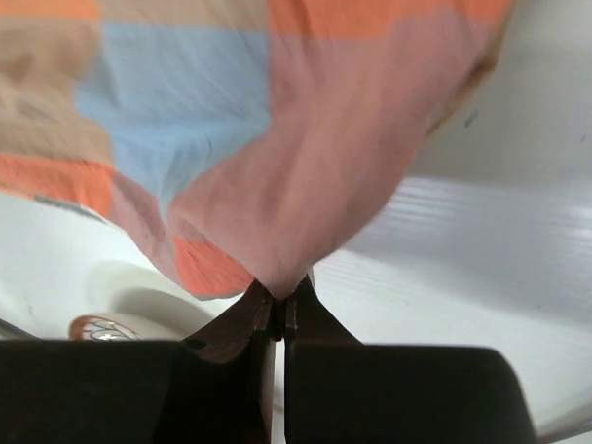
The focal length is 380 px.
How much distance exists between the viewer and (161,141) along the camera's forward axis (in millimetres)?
206

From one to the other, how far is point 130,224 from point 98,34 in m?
0.107

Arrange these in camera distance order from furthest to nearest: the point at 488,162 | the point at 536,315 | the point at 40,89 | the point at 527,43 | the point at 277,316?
the point at 40,89 > the point at 536,315 > the point at 488,162 > the point at 527,43 > the point at 277,316

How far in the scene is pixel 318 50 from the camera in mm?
148

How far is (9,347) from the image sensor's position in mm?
34

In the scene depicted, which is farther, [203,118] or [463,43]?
[203,118]

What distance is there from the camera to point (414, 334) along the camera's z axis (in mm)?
203

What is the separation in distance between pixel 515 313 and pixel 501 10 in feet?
0.406

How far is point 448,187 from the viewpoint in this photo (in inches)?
6.10

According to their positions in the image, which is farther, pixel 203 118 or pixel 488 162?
pixel 203 118

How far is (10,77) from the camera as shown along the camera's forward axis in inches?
9.27

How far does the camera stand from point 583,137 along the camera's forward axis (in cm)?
12.5

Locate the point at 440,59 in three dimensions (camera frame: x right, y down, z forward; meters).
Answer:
(0.047, -0.053, 0.124)

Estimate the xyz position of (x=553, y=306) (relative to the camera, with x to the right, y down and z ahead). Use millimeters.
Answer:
(109, 36, 159)

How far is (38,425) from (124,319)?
0.285 metres

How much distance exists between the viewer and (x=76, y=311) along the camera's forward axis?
0.409 meters

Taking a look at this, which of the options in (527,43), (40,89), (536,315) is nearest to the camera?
(527,43)

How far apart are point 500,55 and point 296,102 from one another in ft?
0.254

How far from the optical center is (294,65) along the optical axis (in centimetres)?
15.6

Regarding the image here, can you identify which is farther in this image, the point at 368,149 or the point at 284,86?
the point at 284,86

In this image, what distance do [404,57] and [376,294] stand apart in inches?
4.67

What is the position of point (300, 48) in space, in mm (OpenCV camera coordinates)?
(2, -69, 151)

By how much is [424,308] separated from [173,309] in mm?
204
